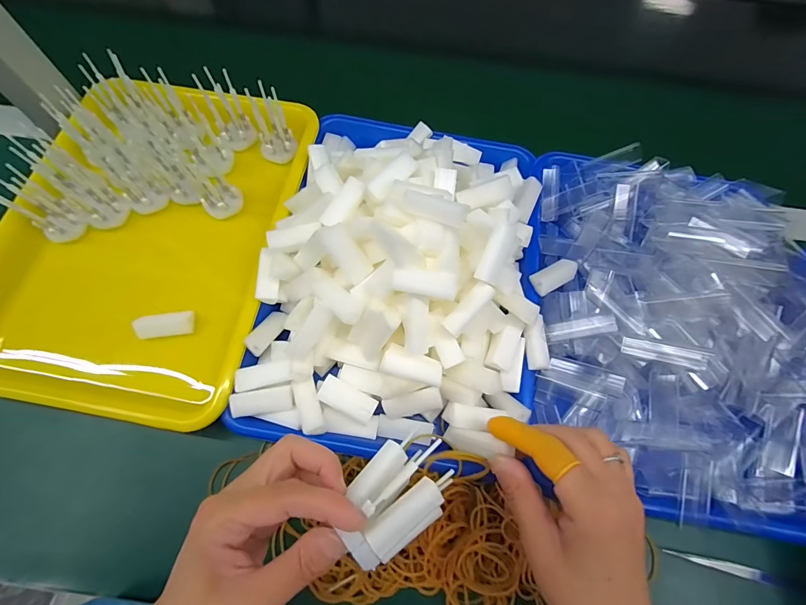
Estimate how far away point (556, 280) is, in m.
0.337
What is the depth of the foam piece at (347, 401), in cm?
29.3
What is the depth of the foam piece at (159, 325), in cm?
32.8
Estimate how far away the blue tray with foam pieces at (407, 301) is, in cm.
30.9
